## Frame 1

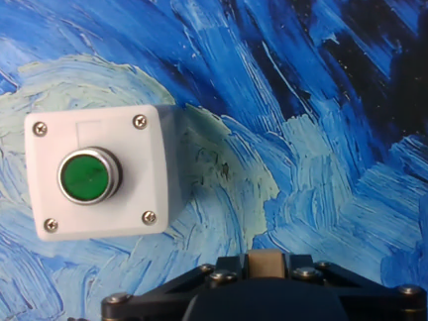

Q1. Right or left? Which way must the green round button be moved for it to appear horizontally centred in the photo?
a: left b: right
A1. b

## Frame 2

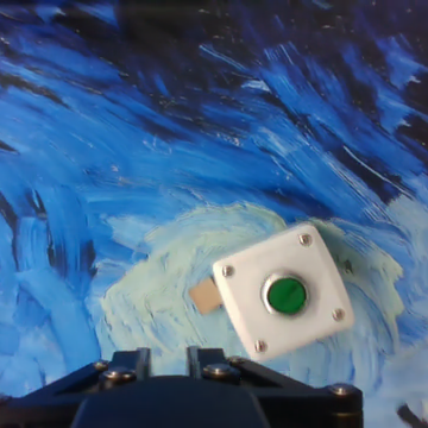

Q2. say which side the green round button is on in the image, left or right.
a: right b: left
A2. a

